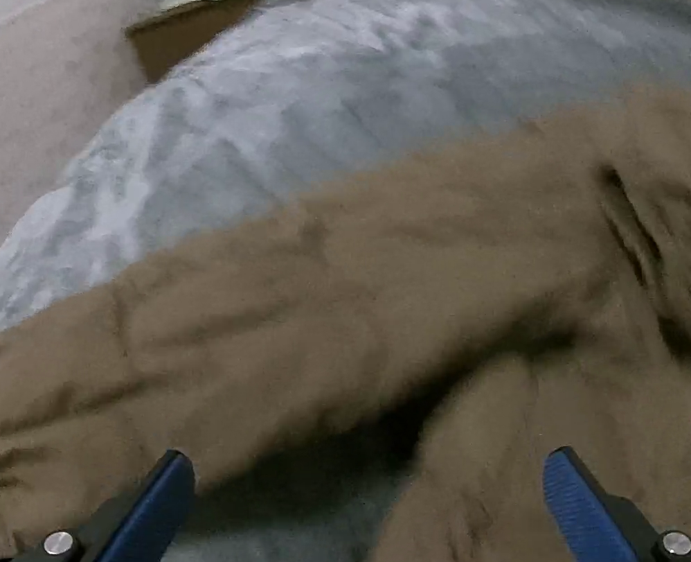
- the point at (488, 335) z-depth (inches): 7.4
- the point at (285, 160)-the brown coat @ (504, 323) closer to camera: brown coat @ (504, 323)
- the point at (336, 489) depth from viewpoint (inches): 7.3
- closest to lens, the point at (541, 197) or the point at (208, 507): point at (208, 507)
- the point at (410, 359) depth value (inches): 7.2
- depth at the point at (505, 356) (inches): 7.4
